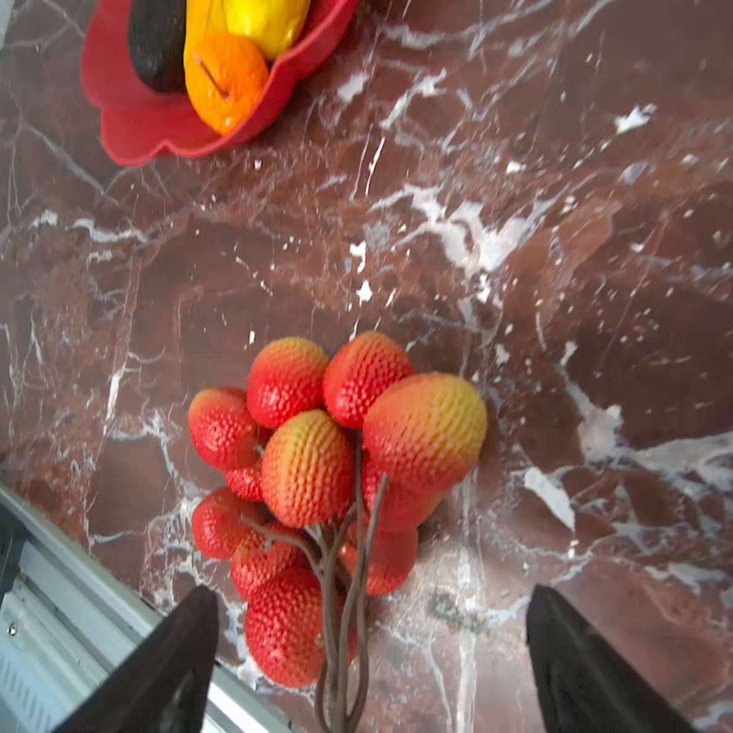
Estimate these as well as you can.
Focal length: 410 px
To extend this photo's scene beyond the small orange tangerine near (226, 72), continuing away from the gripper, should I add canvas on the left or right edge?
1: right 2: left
2
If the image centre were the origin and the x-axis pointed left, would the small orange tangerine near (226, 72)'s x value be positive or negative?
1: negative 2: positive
2
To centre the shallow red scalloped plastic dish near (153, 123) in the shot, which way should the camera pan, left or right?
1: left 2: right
1
